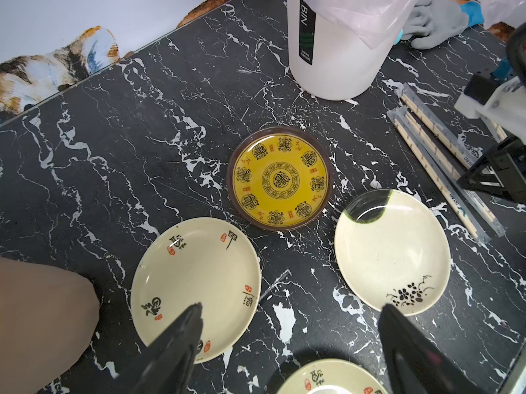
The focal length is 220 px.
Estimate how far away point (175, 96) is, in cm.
36.4
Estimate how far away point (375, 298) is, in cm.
26.6
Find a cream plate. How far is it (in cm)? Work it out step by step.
Position in the image: (200, 264)
Opposite edges: (138, 266), (255, 308)
Size in pixels = √((255 - 138)² + (308 - 266)²) = 124 px
True size ≈ 14.7 cm
Distance from the camera = focal length · true size / size in pixels = 220 · 14.7 / 124 = 26.1 cm
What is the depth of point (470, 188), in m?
0.31
